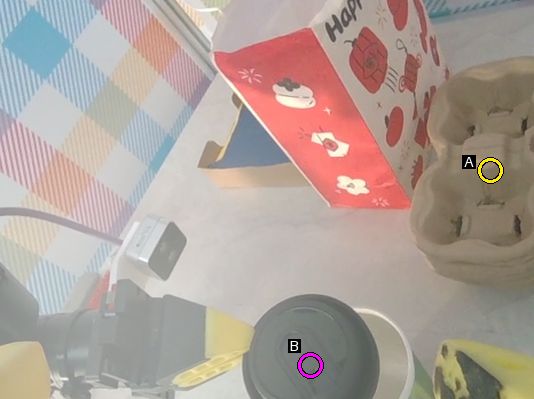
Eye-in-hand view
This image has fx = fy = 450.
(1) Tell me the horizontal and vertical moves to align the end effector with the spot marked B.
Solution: Needs 0.045 m to the right and 0.141 m down to point at the spot marked B.
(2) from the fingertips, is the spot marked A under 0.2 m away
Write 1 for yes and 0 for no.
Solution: 0
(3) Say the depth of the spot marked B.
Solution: About 0.273 m from the camera.
